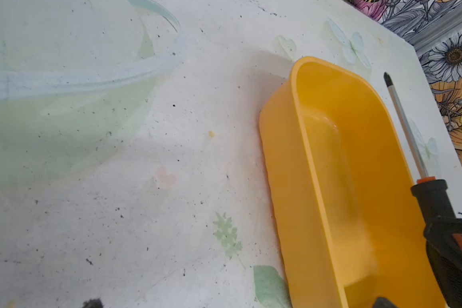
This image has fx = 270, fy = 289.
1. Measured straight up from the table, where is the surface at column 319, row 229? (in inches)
Its height is 2.4 inches.
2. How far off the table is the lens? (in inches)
The camera is at 7.7 inches.
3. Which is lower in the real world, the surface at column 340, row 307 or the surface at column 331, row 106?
It's the surface at column 331, row 106.
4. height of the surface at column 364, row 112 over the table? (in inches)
Its height is 1.8 inches.
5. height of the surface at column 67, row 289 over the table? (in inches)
It's 0.0 inches up.
